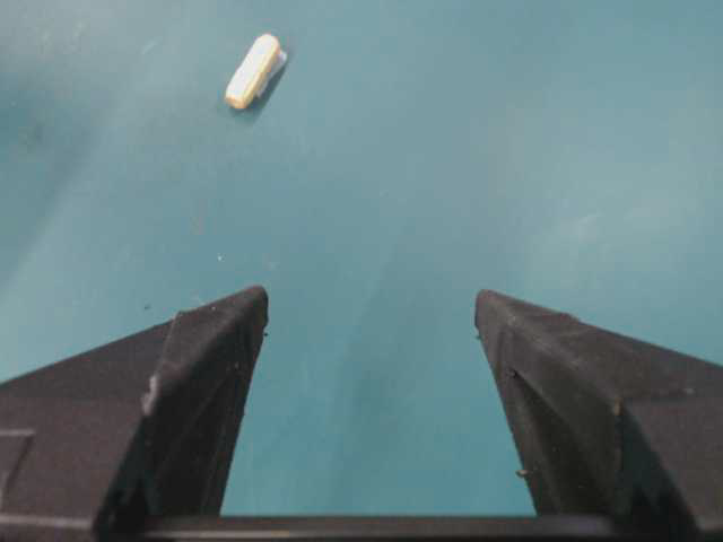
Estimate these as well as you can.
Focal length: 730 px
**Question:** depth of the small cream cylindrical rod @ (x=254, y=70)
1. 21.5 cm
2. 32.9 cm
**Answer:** 1.

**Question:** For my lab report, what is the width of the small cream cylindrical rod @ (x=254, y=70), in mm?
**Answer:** 10 mm

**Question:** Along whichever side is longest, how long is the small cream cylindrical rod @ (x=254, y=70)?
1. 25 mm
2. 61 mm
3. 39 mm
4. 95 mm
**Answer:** 1.

